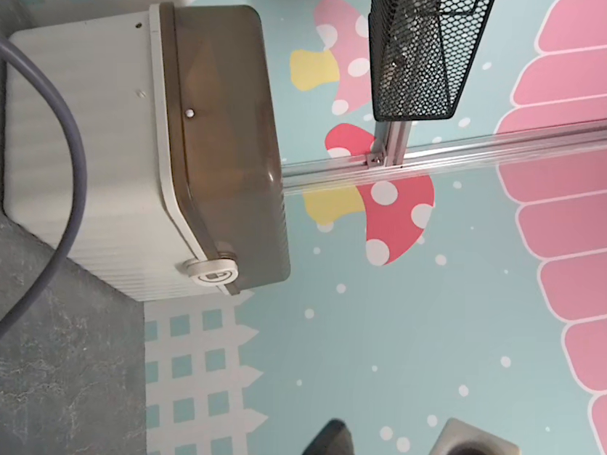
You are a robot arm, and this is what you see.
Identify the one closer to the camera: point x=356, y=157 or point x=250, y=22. That would be point x=250, y=22.
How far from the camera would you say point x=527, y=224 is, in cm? About 80.9 centimeters from the camera.
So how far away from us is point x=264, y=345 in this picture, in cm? 73.2 centimeters.
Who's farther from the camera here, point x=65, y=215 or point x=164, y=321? Point x=164, y=321, I'd say.
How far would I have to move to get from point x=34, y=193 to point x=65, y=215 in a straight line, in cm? My estimate is 2.6 centimeters.
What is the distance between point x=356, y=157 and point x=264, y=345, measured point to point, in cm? It's about 34.0 centimeters.
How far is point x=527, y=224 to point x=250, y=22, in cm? I'd say 58.9 centimeters.
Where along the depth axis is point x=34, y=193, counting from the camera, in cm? I'd estimate 38.7 centimeters.
